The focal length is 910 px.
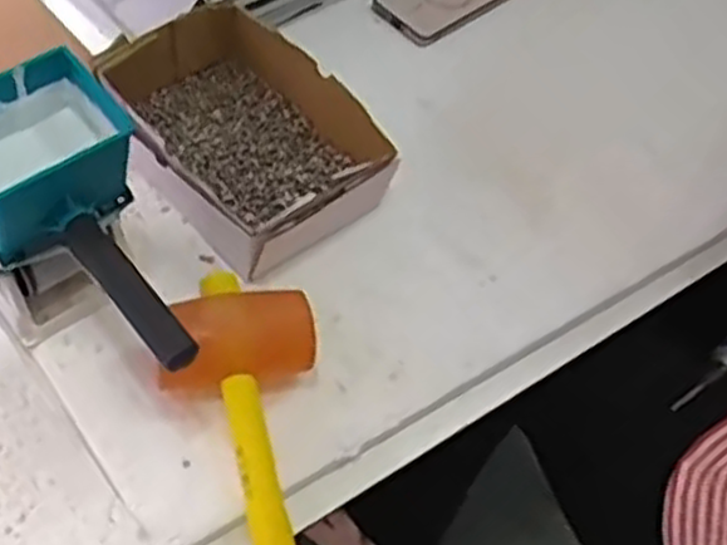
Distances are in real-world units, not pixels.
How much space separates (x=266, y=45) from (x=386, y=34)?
180 millimetres

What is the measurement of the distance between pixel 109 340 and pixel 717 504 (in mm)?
479

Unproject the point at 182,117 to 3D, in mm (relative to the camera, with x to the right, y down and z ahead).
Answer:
(-169, -144, 835)

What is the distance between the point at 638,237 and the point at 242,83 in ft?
1.276

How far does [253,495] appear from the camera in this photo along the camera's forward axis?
0.630 m

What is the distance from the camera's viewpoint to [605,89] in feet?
3.320

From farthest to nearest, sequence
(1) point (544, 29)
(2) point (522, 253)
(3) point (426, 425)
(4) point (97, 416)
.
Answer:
(1) point (544, 29), (2) point (522, 253), (3) point (426, 425), (4) point (97, 416)

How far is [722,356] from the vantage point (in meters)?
0.872

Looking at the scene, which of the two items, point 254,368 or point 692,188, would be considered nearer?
point 254,368

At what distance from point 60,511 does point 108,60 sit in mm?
408

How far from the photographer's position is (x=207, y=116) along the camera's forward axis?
0.846m

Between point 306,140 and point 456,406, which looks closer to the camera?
point 456,406

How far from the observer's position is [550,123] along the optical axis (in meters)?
0.966

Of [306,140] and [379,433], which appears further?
[306,140]

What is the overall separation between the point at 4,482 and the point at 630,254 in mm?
590

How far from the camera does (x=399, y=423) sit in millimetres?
723

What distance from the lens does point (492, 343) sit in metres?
0.772

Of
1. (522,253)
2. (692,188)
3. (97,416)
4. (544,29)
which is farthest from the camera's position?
(544,29)

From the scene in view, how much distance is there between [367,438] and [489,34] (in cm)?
51.5

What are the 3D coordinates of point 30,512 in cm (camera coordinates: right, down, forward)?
(-23.3, 17.1, 60.1)

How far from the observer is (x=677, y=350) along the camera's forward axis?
33.83 inches

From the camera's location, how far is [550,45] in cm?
106.8

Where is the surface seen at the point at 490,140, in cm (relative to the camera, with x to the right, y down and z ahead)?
(11.3, -12.6, 93.3)
